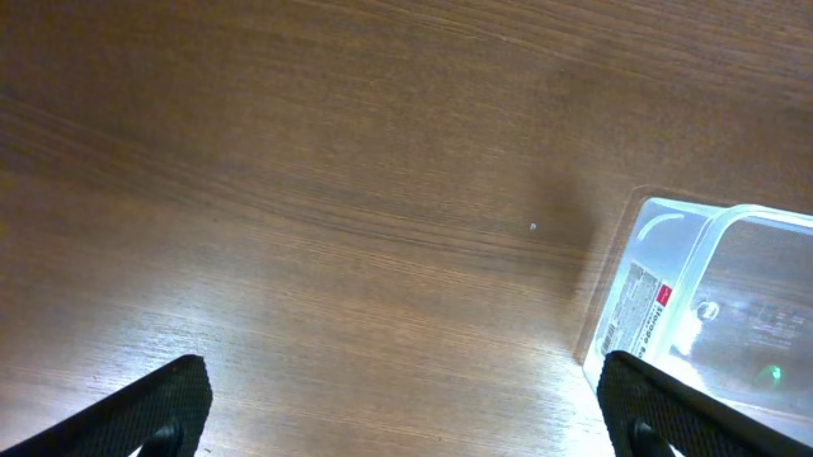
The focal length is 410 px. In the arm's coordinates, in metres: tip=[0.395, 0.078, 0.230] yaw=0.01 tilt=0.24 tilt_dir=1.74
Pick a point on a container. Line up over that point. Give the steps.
Container: pixel (706, 312)
Spot straight below the gripper: (418, 206)
Error right in the picture ~ 0.245 m
Error up in the picture ~ -0.087 m
Picture right, in the arm's axes = (cos(yaw), sin(yaw)) = (cos(0.01), sin(0.01)) = (1.000, 0.010)
Picture up, in the arm's axes = (-sin(yaw), cos(yaw)) = (-0.010, 1.000)
Move = error right * picture right + error up * picture up = 0.245 * (1.000, 0.010) + (-0.087) * (-0.010, 1.000) = (0.246, -0.085) m
New position = tip + move = (0.395, 0.078) + (0.246, -0.085) = (0.641, -0.007) m
Distance to move = sqrt(0.246**2 + (-0.085)**2) = 0.260 m
Lined up already (within 0.02 m)? 0.260 >= 0.02, so no
